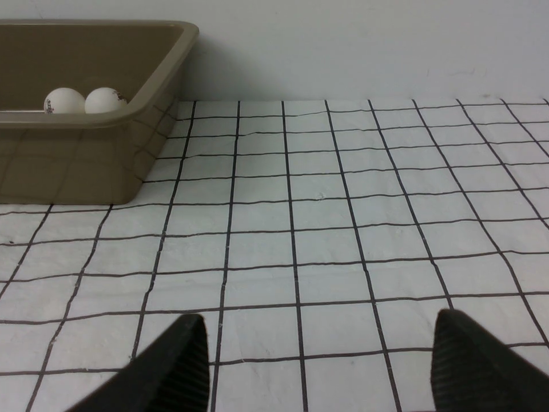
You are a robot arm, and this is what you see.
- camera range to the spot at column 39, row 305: 340 mm
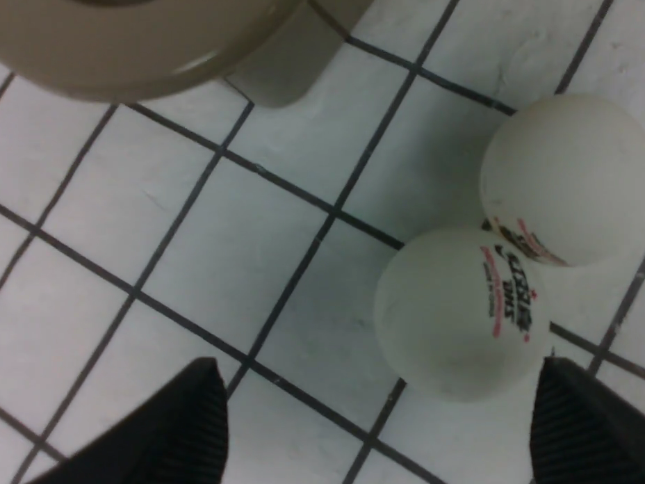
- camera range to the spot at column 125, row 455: 83 mm
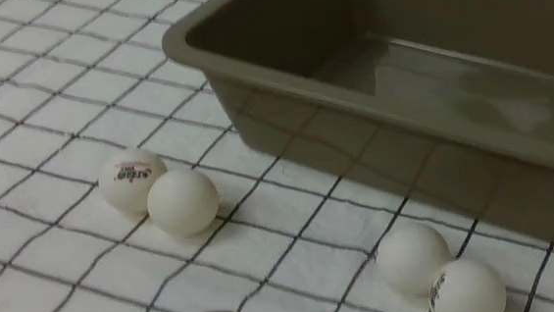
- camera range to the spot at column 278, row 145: 523 mm
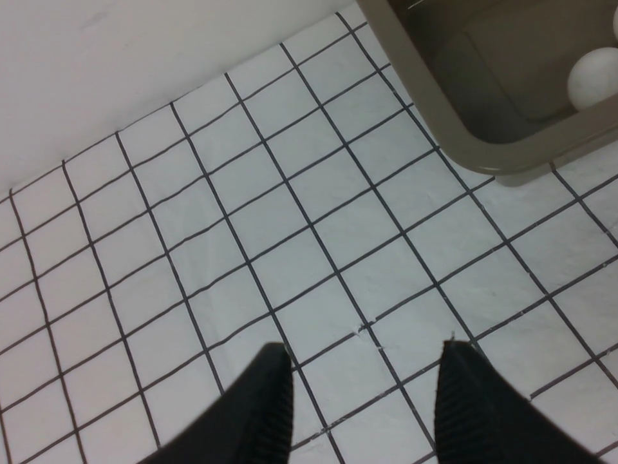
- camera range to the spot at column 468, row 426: 91 mm
